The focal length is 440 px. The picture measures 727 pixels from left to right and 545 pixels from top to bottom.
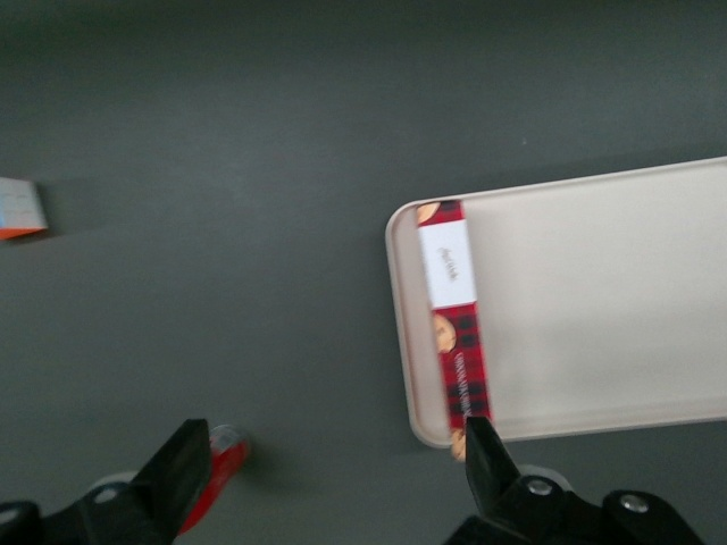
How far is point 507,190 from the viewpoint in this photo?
0.450 metres

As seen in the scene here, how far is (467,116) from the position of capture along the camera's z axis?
45.0cm

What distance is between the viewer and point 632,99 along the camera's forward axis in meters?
0.438

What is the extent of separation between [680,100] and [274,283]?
453mm

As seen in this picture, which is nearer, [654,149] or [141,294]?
[654,149]

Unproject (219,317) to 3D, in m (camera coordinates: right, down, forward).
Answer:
(-0.163, 0.043, 0.487)

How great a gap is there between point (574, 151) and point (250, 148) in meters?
0.336

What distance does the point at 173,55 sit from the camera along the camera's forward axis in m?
0.466

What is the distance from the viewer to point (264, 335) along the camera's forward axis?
19.12 inches

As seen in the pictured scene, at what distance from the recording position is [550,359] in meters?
0.464

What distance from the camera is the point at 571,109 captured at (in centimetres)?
44.2

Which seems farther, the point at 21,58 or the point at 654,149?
the point at 21,58

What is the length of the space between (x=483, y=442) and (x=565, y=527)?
0.034 metres

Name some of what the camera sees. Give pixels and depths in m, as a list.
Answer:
- red cookie box (454, 329): 0.382 m
- small red bottle (222, 471): 0.453 m
- pale pink tray (591, 318): 0.457 m

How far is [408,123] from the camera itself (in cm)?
45.5

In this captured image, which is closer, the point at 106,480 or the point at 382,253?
the point at 382,253

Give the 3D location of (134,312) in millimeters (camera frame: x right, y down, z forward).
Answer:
(-262, 39, 494)

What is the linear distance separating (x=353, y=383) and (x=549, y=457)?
0.226 m
